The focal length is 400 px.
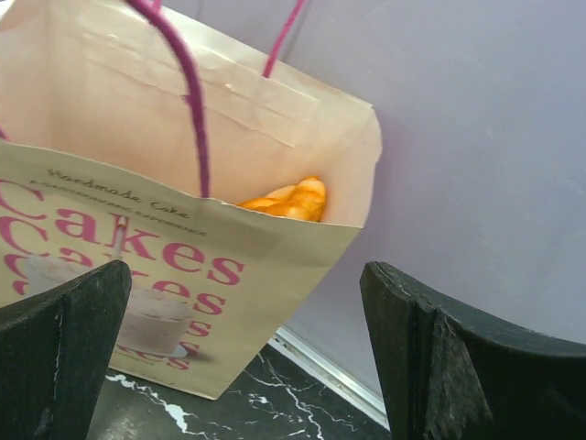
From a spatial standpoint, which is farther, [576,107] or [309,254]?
[576,107]

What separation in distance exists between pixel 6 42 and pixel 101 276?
0.158 m

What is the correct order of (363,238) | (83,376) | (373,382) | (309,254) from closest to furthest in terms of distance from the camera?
(83,376)
(309,254)
(363,238)
(373,382)

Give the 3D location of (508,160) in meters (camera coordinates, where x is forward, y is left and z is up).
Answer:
(0.244, -0.128, 0.035)

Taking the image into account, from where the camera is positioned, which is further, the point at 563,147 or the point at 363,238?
the point at 363,238

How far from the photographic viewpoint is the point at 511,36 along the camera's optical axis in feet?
0.680

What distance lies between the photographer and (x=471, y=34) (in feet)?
0.701

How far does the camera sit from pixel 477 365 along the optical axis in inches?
2.92

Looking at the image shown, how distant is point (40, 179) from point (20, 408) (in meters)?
0.121

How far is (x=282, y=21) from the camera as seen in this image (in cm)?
25.3

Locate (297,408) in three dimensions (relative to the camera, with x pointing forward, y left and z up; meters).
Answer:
(0.400, -0.004, -0.191)

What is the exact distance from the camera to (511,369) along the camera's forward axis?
0.213ft

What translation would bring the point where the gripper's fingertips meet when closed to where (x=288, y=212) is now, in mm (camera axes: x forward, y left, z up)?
(109, -15, 24)

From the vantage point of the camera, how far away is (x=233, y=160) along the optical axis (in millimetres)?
300

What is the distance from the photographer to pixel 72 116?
0.285m

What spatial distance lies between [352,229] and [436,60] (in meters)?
0.117

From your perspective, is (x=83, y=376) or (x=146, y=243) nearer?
(x=83, y=376)

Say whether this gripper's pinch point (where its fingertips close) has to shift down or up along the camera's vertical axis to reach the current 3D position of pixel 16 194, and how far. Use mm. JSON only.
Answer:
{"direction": "up", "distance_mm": 31}

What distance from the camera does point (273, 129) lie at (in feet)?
0.902

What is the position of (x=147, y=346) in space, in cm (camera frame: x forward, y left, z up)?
(28.9, 10.9, -9.5)

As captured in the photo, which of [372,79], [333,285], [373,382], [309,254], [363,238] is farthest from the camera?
[373,382]

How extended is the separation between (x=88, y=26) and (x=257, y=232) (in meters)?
0.175

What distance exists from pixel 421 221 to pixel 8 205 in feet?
0.847

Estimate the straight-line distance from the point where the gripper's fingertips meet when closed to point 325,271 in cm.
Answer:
6.6

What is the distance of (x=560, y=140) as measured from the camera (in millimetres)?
227

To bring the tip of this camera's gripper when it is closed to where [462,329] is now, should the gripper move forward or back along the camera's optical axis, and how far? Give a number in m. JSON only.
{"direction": "back", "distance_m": 0.065}

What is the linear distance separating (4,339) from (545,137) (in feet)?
0.851
